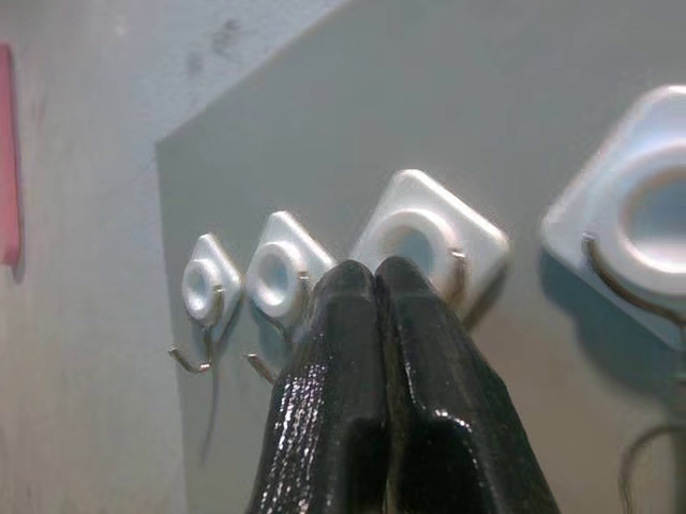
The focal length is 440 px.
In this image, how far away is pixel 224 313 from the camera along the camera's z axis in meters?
0.210

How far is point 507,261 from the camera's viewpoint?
0.110 metres

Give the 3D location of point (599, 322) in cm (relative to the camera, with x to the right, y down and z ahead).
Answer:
(5.6, 1.5, 9.6)

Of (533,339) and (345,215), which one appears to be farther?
(345,215)

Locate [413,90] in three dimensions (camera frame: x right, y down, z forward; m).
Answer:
(0.021, -0.048, 0.130)

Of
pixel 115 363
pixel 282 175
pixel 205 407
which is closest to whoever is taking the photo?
pixel 282 175

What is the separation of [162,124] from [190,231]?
7.5cm

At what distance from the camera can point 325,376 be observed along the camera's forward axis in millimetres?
61

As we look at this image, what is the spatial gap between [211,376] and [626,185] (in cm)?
20.4

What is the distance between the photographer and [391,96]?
136 mm

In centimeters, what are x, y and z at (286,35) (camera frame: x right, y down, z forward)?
(-2.3, -8.7, 17.5)

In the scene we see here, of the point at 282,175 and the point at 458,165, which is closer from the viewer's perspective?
the point at 458,165

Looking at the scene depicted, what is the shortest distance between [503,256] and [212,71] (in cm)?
18.1

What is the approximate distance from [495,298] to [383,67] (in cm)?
8.0

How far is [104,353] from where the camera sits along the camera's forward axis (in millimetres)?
358

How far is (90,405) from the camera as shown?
390 mm

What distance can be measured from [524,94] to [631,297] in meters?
0.053

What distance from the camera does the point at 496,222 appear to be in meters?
0.110

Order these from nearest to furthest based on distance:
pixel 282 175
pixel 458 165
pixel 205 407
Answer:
pixel 458 165 < pixel 282 175 < pixel 205 407

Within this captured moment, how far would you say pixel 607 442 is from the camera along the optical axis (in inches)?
3.77

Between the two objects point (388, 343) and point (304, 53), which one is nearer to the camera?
point (388, 343)

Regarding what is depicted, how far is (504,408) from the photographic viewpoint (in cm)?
6.0

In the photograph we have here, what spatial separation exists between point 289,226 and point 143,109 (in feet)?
0.611
